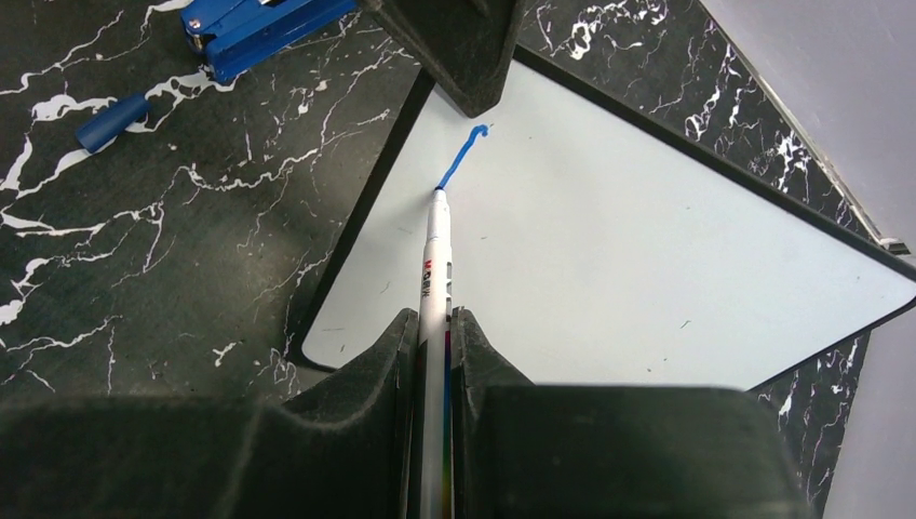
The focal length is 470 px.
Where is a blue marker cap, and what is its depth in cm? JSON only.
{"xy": [106, 124], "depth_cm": 25.3}
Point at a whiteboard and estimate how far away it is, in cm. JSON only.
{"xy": [641, 276], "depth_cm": 23.2}
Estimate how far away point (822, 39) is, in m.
0.510
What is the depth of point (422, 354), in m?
0.130
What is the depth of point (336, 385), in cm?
8.5
